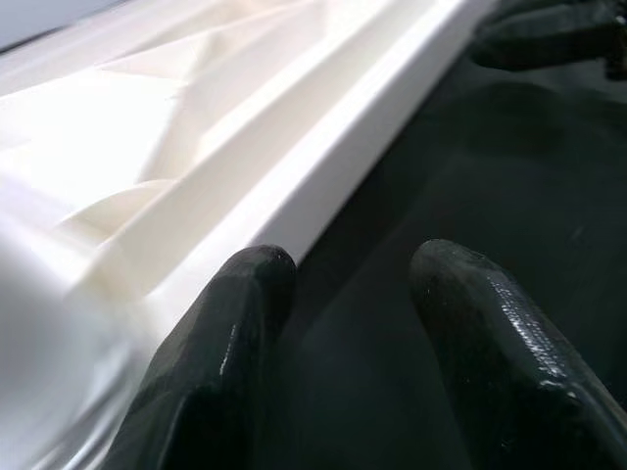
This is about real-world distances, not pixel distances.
What distance separates the point at (247, 343) from the point at (424, 268)? Roughly is fine.
approx 5 cm
Work out how far the point at (506, 281) is from the point at (503, 408). Roughly is fine.
Straight line: 2 cm.
how far away is the point at (424, 268) from the camera in this shot
Roughly is fine.
It's 9 cm away.
How far back from the lens is the point at (246, 351)? Roughly is fine.
The camera is 6 cm from the point at (246, 351).
Tell me the distance from the camera to the point at (219, 354). Roughly is fine.
6 cm or so.
How much distance separates the camera from the point at (506, 281)? Roughly is fine.
Roughly 7 cm from the viewpoint.
